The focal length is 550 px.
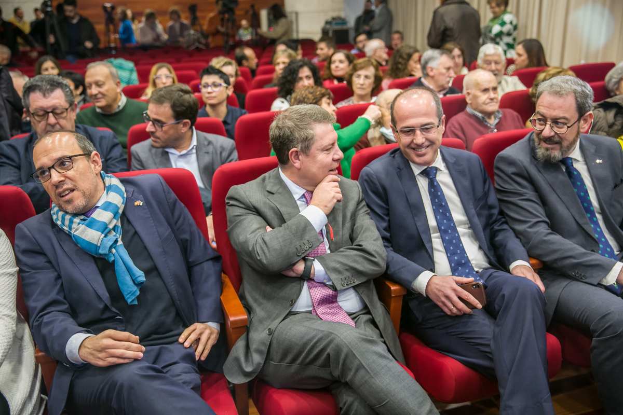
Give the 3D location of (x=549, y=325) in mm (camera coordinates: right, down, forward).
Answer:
(846, 421, 1966)

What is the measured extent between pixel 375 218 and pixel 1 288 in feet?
4.01

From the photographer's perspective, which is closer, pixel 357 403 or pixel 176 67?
pixel 357 403

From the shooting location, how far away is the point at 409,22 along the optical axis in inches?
424

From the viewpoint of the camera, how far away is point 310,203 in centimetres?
177

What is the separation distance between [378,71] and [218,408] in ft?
10.1

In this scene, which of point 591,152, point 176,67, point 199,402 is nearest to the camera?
point 199,402

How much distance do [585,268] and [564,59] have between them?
5938mm

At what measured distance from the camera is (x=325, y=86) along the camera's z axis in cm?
470

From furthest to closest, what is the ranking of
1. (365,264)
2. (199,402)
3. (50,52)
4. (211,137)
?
(50,52) → (211,137) → (365,264) → (199,402)

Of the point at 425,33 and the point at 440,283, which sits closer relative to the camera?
the point at 440,283

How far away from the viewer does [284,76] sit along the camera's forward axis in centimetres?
411

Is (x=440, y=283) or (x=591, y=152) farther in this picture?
(x=591, y=152)

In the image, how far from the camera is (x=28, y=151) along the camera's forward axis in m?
2.55

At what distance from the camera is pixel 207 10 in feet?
47.0

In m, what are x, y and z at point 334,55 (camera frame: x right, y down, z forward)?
(0.21, -1.44, 5.24)

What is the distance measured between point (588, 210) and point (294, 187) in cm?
116

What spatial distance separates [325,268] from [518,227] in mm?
806

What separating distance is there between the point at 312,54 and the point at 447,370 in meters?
8.41

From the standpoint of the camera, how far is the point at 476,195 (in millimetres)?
2102

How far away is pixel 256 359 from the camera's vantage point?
1.67 m

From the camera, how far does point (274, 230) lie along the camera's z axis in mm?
1733

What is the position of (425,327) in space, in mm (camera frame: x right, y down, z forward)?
(392, 412, 1891)
